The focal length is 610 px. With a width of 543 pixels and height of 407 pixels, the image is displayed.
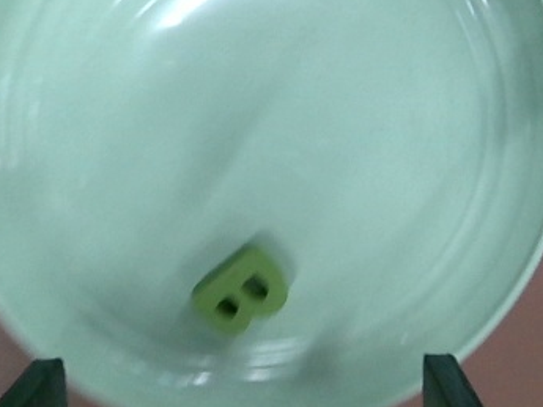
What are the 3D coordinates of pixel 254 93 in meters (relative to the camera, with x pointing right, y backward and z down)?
(-0.006, -0.206, -0.038)

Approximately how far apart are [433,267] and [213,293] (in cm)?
8.1

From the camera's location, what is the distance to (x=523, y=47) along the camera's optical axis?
0.649 ft

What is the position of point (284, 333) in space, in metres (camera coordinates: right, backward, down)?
(0.005, -0.230, 0.048)

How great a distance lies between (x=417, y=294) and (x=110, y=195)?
0.382 ft

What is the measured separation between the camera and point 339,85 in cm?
20.8

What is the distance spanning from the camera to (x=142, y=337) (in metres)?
0.217

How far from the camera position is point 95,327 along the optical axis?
21.0cm

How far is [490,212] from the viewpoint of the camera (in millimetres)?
220

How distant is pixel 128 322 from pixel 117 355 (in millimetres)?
12

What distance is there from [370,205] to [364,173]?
1.2cm

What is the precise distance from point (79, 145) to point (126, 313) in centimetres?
6.1

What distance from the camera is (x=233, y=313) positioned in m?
0.222

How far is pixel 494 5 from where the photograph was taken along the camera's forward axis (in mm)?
195

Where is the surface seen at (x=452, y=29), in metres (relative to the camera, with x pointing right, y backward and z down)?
(0.063, -0.205, -0.061)

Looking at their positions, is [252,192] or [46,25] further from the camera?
[252,192]

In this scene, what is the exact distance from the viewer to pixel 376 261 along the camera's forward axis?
22.8 cm

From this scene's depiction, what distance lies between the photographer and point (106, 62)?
19.7 centimetres

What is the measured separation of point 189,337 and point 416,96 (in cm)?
11.8

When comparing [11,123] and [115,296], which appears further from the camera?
[115,296]

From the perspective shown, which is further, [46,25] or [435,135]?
[435,135]
